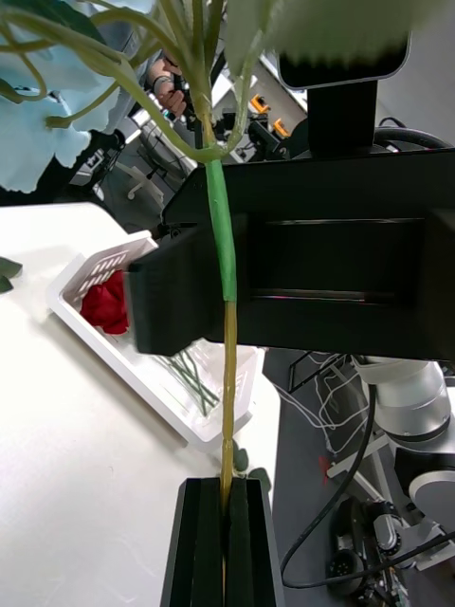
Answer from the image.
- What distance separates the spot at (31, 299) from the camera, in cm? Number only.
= 57.2
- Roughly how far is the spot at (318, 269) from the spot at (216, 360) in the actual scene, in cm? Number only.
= 70.7
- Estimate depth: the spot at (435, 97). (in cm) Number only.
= 411.9
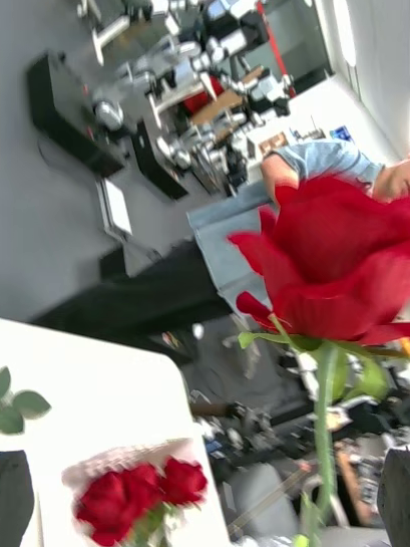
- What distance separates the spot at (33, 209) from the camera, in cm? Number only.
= 199.1
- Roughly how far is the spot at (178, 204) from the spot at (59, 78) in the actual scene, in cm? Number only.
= 195.7
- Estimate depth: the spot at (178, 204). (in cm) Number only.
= 423.4
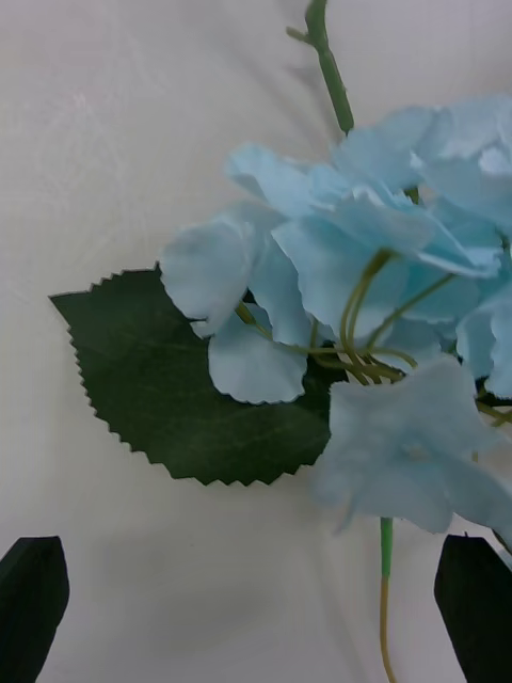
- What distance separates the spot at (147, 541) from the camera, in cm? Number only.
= 15.7
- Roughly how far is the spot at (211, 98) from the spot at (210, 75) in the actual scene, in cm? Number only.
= 0.9
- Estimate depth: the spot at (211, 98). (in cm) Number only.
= 15.9
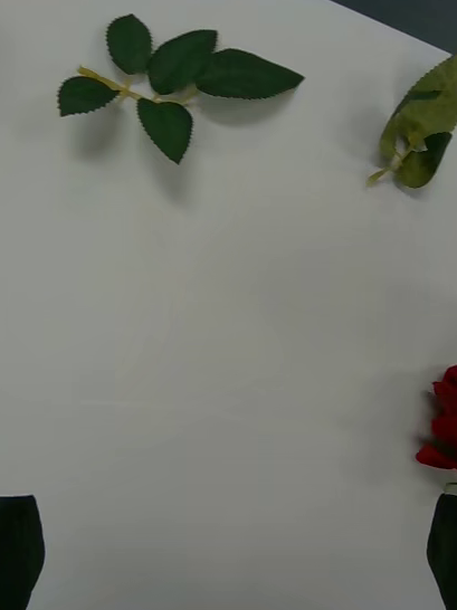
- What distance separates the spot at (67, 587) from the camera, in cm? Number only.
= 23.8
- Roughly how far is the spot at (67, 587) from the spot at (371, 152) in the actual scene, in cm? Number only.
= 31.9
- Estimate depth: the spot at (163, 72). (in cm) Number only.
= 26.9
